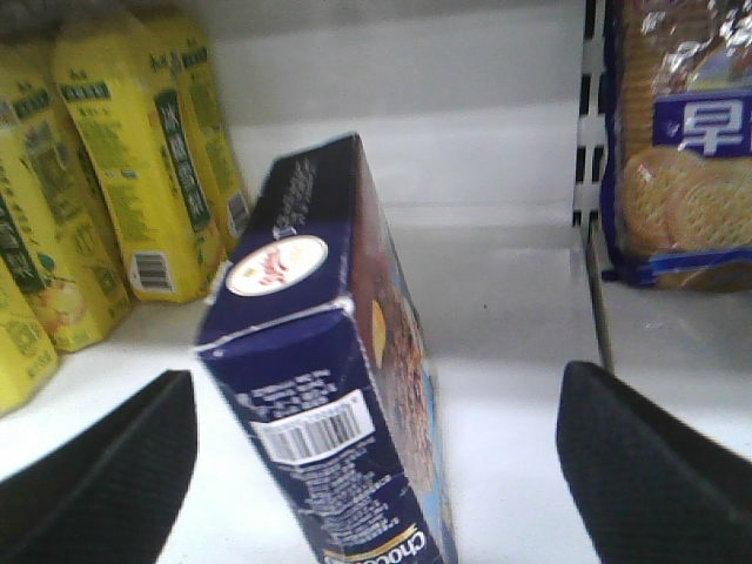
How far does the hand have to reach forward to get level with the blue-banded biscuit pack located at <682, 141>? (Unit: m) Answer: 0.207
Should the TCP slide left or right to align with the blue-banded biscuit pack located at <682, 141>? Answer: right
